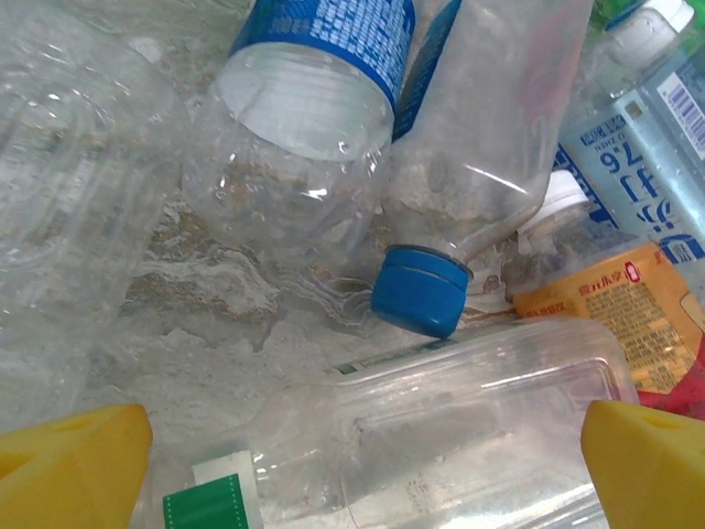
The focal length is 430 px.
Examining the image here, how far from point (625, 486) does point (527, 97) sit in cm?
11.9

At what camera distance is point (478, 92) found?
14.0cm

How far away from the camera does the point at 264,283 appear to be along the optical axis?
0.520 ft

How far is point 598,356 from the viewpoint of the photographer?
12.5 cm

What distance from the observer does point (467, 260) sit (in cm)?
14.5

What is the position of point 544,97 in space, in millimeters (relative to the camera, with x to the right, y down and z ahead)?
(65, -58, 149)

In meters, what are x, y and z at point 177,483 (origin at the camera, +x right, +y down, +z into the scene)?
(-0.059, 0.071, 0.140)

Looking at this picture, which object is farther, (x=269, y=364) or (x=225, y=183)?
(x=269, y=364)

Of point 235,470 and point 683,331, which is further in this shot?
point 683,331

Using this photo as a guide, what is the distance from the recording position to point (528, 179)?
0.474ft

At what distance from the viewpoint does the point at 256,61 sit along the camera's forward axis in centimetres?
11.2

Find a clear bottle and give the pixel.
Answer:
(474, 431)

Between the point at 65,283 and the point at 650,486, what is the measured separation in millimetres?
161

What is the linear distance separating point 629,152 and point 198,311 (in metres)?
0.170

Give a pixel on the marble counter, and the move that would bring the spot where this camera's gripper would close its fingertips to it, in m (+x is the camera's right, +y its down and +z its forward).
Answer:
[187,298], offset (-0.060, -0.024, 0.056)

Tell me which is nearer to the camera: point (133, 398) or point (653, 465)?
point (653, 465)

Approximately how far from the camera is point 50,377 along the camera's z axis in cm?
13.3

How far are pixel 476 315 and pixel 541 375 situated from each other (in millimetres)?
65

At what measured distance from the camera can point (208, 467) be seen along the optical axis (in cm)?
11.3
